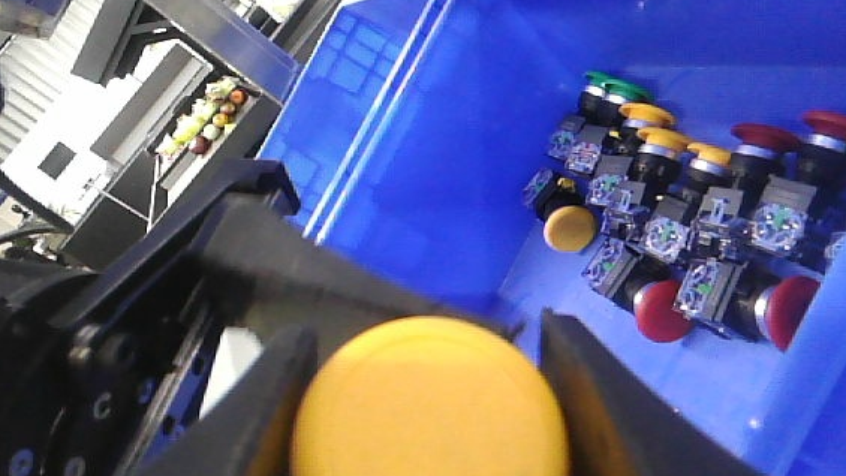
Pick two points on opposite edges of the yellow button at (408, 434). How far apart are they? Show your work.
Actual size ≈ 3.3 cm
Edge pixels: (294, 434), (565, 434)
Size in pixels = 565 - 294 = 271 px
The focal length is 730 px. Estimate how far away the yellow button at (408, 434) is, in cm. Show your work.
Depth = focal length * actual size / size in pixels = 730 * 3.3 / 271 = 8.9 cm
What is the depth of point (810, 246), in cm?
35.5
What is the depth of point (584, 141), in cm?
53.9
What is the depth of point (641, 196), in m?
0.45
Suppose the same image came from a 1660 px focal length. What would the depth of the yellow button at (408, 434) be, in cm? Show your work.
Depth = focal length * actual size / size in pixels = 1660 * 3.3 / 271 = 20.2 cm
